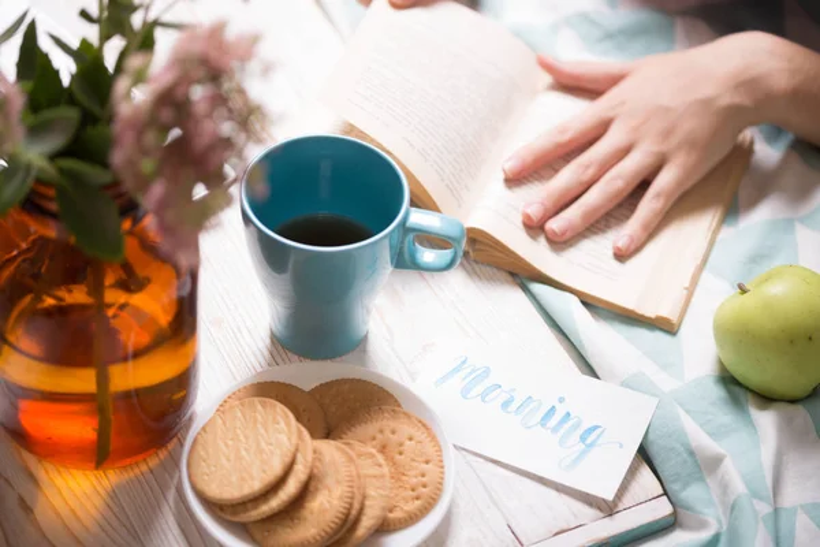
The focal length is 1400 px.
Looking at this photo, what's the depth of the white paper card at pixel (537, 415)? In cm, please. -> 74.1
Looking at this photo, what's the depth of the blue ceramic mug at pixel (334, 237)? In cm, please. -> 73.8
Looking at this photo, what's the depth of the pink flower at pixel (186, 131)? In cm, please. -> 51.9
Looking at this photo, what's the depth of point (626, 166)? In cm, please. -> 86.0
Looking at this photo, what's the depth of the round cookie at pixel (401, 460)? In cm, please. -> 68.4
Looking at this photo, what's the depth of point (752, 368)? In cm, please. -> 76.9
